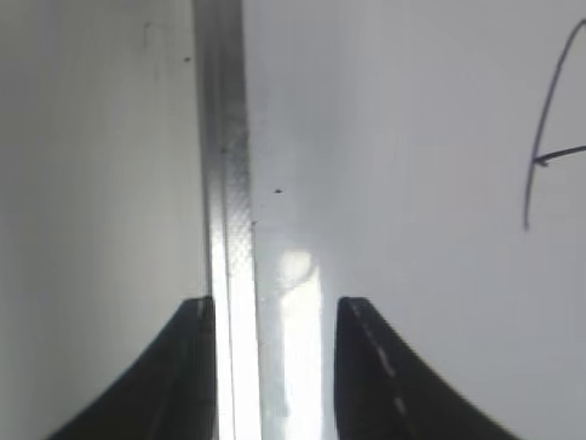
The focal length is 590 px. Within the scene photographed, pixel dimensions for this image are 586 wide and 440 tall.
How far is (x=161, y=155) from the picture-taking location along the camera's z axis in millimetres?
233

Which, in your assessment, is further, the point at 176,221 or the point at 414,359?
the point at 176,221

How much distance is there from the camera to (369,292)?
253 mm

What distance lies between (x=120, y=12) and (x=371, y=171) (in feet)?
0.384

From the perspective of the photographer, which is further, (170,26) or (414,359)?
(170,26)

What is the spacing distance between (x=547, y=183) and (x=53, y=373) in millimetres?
217

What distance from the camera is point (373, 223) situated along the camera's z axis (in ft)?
0.815

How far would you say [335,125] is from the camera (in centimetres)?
24.0

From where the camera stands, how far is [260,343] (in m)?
0.250

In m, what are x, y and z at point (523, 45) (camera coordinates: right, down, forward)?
(0.093, -0.071, 0.245)

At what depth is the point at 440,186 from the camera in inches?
9.84

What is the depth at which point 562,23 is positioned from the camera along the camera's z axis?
0.808 ft

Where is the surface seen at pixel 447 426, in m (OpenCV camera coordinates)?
(0.019, 0.025, 0.077)

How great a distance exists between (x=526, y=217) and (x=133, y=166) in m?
0.163

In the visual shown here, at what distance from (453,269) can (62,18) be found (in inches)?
7.34

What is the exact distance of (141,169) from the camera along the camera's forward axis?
23.3 centimetres

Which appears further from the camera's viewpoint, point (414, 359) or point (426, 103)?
point (426, 103)

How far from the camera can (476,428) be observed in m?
0.077

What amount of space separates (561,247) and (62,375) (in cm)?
21.4

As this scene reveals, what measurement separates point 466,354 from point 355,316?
0.569 feet

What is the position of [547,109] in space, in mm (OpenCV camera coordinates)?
(104, -46, 251)
